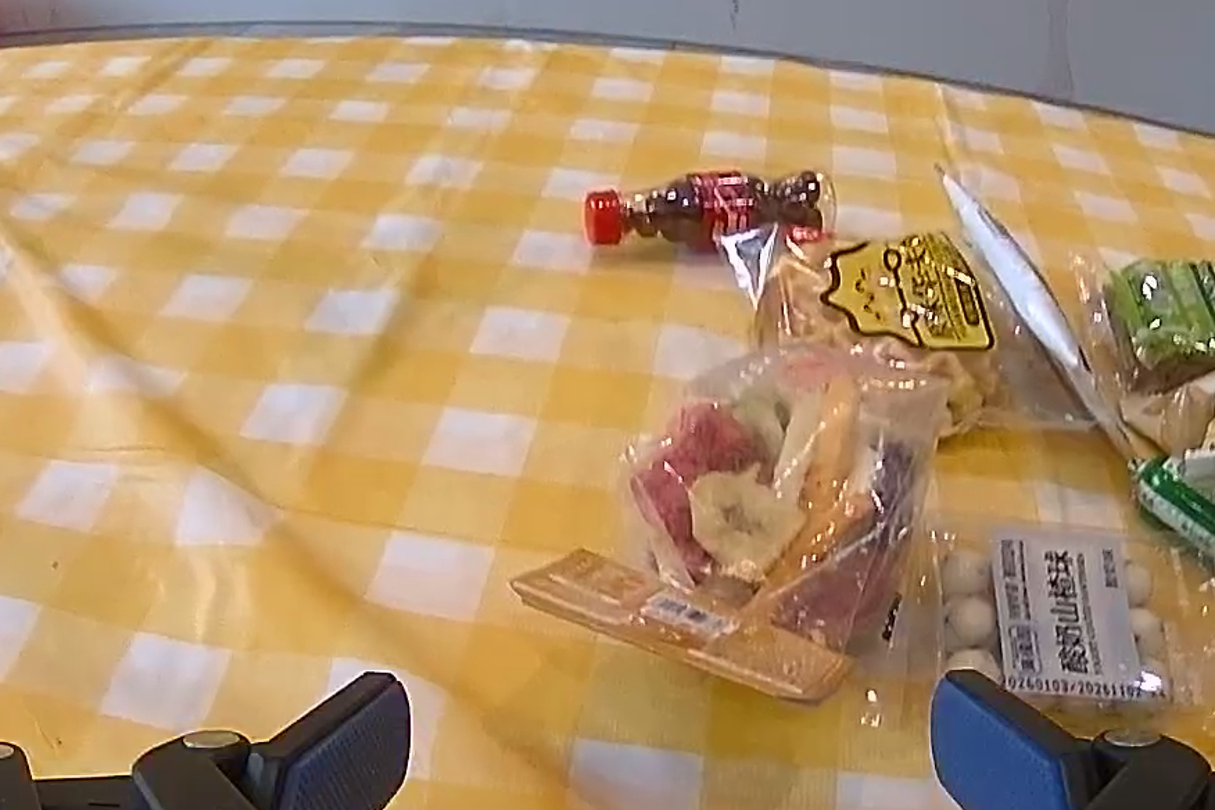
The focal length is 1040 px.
For the yellow checked cloth versus the dried fruit bag seen at <782, 488>, the deeper object is the yellow checked cloth.
For the dried fruit bag seen at <782, 488>, the width is 7 cm.
The dried fruit bag seen at <782, 488> and the small red-capped bottle seen at <705, 207> sit about 18 cm from each other.
